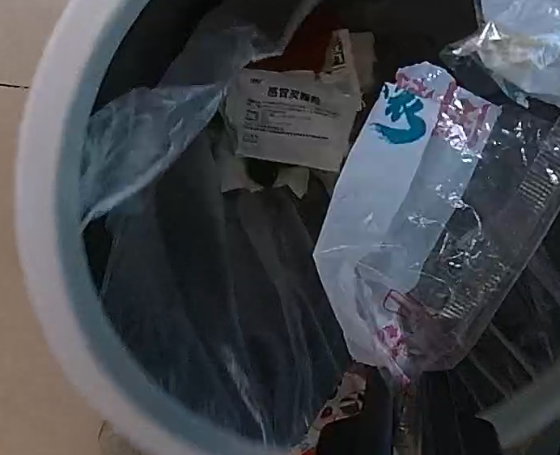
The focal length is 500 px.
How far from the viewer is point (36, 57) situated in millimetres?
332

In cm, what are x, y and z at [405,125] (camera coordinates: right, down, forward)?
(2.7, -2.3, 10.8)

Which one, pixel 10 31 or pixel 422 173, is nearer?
pixel 422 173

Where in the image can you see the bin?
(74, 264)

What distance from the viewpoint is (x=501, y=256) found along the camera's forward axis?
0.345 feet

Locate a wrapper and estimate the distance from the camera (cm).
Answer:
(430, 215), 10.9 cm

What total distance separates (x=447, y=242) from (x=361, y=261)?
20 mm

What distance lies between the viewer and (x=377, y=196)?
0.112m

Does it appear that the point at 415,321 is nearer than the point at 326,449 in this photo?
No

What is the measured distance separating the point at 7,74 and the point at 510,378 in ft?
1.268

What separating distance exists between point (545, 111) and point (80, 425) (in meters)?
0.515

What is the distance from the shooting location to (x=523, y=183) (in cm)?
10.2

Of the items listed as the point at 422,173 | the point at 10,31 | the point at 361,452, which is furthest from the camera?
the point at 10,31

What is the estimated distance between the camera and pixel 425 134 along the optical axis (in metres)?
0.107

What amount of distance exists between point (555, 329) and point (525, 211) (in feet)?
0.379

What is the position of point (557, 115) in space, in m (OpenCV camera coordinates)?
(0.061, -0.026, 0.098)

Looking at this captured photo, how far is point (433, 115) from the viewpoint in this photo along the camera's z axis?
10.6 cm

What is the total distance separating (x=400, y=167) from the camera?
0.109m

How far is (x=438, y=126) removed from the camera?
10.6cm
